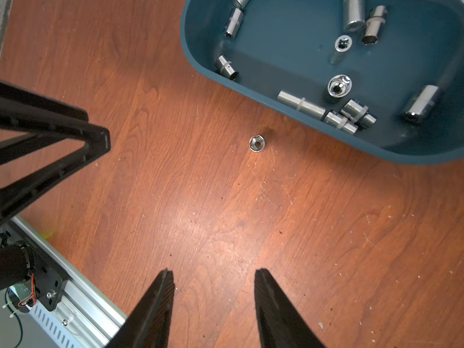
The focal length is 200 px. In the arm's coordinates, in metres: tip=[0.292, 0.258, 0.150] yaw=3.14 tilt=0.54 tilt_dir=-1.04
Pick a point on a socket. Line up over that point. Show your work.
Socket: at (257, 143)
Spot straight below the gripper: (253, 218)
Gap right in the image ≈ 0.004 m
Gap up in the image ≈ 0.082 m
Image right, in the arm's axes = (cos(yaw), sin(yaw)) = (cos(3.14), sin(3.14)) = (-1.000, 0.002)
Image up, in the arm's axes = (-sin(yaw), cos(yaw)) = (-0.002, -1.000)
Move = gap right × image right + gap up × image up = 0.004 × (-1.000, 0.002) + 0.082 × (-0.002, -1.000) = (-0.004, -0.082) m
New position = tip + move = (0.292, 0.258) + (-0.004, -0.082) = (0.288, 0.176) m
Length of the move = √((-0.004)² + (-0.082)²) = 0.082 m
Lined up already (within 0.02 m)? 0.082 ≥ 0.02, so no
